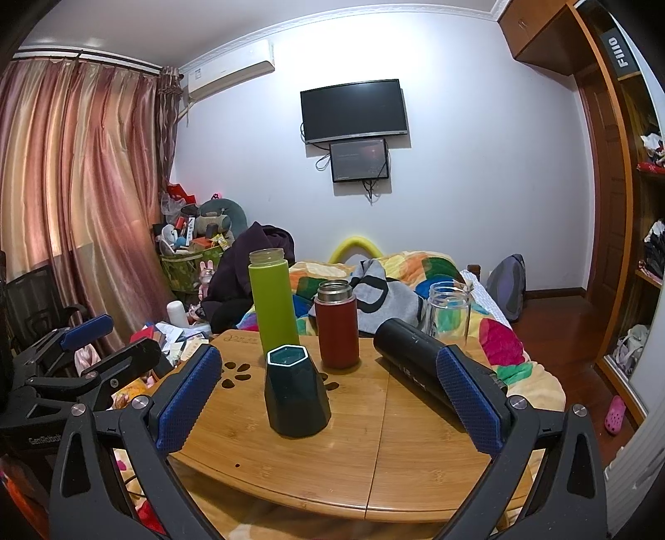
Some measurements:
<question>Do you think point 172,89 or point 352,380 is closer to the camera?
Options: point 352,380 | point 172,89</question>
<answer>point 352,380</answer>
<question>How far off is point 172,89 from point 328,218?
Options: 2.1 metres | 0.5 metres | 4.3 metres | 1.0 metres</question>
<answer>2.1 metres</answer>
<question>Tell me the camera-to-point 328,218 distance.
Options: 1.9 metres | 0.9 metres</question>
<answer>1.9 metres</answer>
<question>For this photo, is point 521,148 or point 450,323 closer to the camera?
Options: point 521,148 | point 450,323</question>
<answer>point 450,323</answer>
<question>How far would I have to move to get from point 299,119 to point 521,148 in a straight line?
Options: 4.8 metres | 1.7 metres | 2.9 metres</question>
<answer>1.7 metres</answer>
